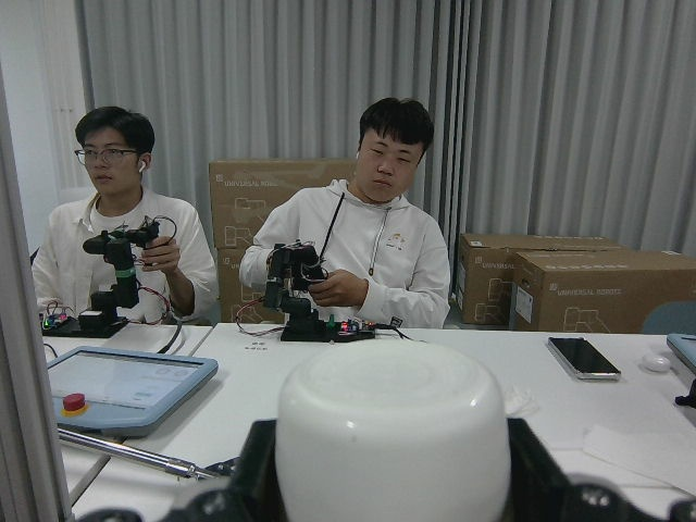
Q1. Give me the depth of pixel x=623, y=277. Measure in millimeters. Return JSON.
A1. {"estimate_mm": 2532}

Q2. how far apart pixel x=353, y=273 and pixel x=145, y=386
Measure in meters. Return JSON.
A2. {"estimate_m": 0.688}

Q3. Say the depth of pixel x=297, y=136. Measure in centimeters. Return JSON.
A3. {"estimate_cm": 323.4}

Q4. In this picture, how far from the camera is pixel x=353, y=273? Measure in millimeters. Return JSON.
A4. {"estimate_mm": 1384}

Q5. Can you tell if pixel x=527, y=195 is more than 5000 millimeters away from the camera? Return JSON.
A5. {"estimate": false}

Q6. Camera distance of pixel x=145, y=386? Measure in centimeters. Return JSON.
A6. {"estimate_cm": 80.9}

